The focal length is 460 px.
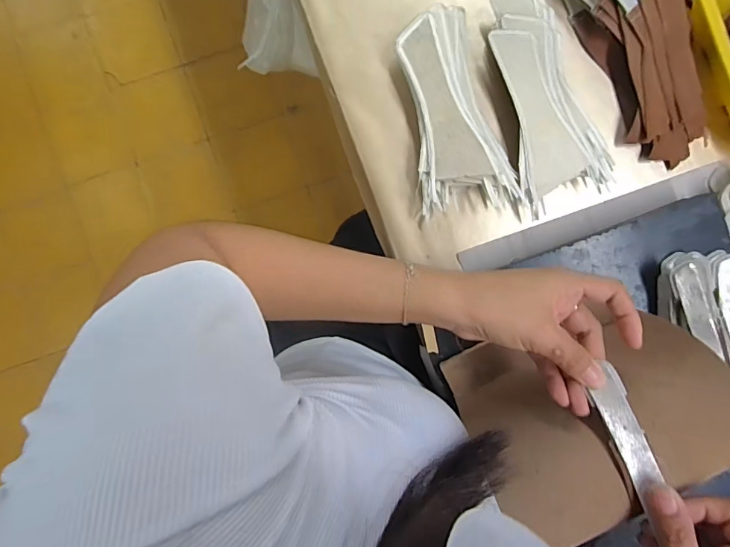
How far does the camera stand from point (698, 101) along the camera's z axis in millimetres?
418

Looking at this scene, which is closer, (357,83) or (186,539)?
(186,539)

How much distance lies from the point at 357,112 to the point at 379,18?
0.100 metres

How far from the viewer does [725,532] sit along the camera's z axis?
276 millimetres

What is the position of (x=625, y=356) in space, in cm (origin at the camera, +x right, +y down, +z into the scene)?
(18.5, 5.8, 31.4)

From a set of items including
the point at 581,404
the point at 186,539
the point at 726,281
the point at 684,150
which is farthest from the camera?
the point at 684,150

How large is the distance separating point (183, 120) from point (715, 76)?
117.8 centimetres

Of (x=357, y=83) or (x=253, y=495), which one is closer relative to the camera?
(x=253, y=495)

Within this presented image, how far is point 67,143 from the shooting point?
1299 millimetres

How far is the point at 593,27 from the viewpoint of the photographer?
0.433 metres

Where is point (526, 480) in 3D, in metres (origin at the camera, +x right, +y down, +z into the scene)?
(0.112, 0.142, 0.317)

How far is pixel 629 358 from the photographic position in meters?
0.313

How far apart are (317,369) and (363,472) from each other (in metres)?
0.208

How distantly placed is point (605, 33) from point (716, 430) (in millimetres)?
370

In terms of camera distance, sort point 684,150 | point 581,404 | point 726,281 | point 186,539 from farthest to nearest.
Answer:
point 684,150
point 726,281
point 581,404
point 186,539

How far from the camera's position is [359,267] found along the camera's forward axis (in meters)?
0.329

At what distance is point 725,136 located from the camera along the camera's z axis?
1.463 ft

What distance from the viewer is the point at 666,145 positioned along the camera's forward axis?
43.5cm

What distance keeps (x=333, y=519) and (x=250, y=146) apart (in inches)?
44.86

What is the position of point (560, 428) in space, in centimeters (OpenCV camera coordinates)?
(14.0, 11.0, 32.4)

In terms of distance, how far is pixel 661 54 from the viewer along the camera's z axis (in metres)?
0.408

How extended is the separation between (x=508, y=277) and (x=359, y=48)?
0.304 metres
